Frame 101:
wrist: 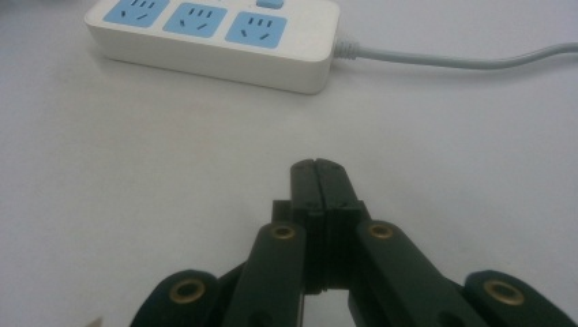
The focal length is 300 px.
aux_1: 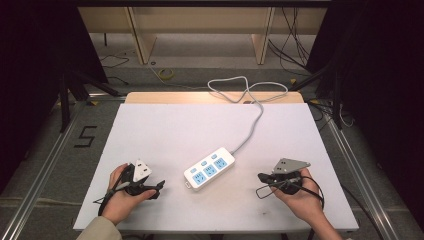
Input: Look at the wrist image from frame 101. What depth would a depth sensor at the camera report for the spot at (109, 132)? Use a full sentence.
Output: The distance between the lens and the spot at (109, 132) is 18.0 centimeters.
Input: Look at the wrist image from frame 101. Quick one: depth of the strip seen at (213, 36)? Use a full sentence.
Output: The z-distance from the camera to the strip seen at (213, 36) is 18.7 centimeters.
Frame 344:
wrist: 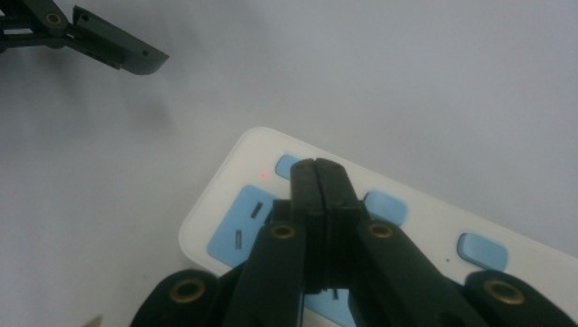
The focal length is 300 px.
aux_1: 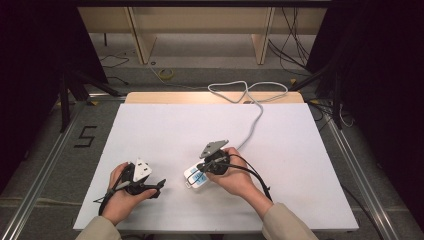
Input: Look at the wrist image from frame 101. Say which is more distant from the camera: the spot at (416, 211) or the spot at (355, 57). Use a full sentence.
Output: As for the spot at (416, 211) and the spot at (355, 57), the farther away is the spot at (355, 57).
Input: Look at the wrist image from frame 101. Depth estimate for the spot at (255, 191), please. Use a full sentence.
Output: The spot at (255, 191) appears at a camera distance of 16.4 centimeters.
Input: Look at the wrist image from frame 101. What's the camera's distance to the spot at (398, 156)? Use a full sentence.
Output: The depth of the spot at (398, 156) is 18.0 centimeters.
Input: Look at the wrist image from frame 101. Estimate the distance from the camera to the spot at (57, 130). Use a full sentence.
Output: The depth of the spot at (57, 130) is 18.0 centimeters.
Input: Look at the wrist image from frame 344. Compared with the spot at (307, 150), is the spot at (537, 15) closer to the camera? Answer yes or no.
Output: No.
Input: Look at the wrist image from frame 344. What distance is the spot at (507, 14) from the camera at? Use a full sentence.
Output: Seen from the camera, the spot at (507, 14) lies at a depth of 22.3 centimeters.
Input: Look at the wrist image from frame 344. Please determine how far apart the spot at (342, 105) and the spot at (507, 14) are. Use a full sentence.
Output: The spot at (507, 14) lies at a distance from the spot at (342, 105) of about 15.8 centimeters.
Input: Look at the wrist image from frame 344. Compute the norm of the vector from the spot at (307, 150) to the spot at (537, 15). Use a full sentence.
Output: The Euclidean distance from the spot at (307, 150) to the spot at (537, 15) measures 22.5 centimeters.
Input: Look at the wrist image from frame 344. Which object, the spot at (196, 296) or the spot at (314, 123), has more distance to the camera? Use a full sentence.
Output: Seen from the camera, of the spot at (196, 296) and the spot at (314, 123) the further one is the spot at (314, 123).
